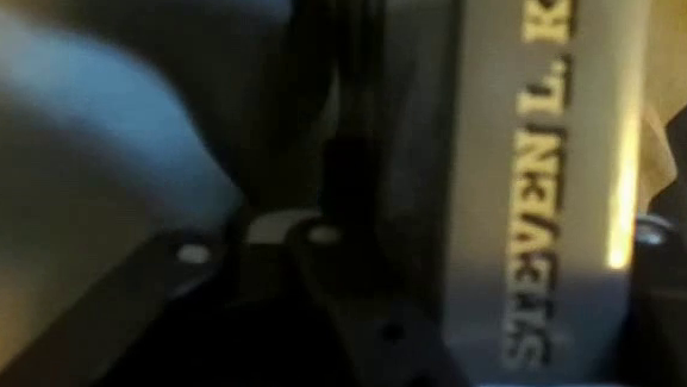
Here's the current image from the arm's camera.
Input: How far back from the lens is the spot at (549, 294)? Tell me briefly.
Output: Roughly 10.9 cm.
Input: Next, the distance between the spot at (27, 228) and the spot at (453, 36). Tell me briefly.
Output: 9.2 cm
Input: am i right that the spot at (27, 228) is further from camera than the spot at (453, 36)
True or false?
Output: true
Input: Not the pixel distance, the real one: how far is the spot at (247, 194) from the spot at (656, 239)? Tell me briefly.
Output: 8.6 cm
Input: Does the camera see the spot at (247, 194) from a shorter distance than the spot at (656, 239)? True or false?
Output: false
